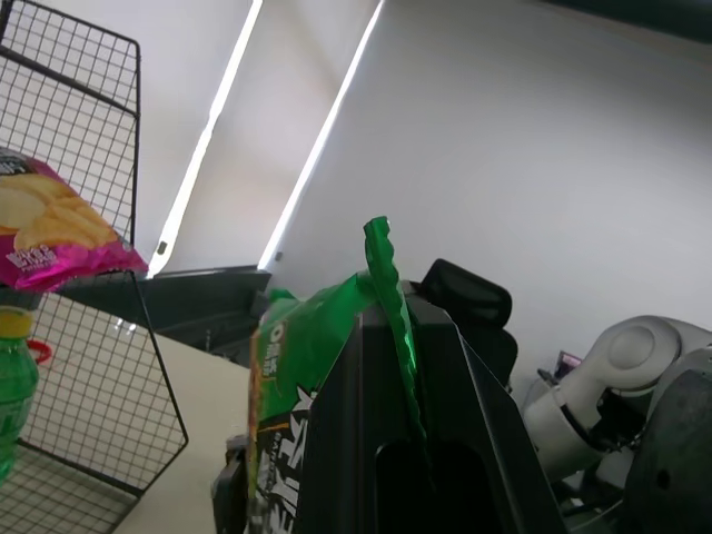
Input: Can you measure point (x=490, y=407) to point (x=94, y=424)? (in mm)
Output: Best guess: 545 millimetres.
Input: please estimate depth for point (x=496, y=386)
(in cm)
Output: The depth is 6.8 centimetres.
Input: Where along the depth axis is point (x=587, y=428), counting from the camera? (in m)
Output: Approximately 0.332 metres.
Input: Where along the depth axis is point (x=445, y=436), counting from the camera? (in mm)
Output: Its depth is about 60 millimetres.
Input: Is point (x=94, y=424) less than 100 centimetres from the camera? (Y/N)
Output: Y
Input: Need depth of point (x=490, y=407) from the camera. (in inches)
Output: It's 2.5 inches away.
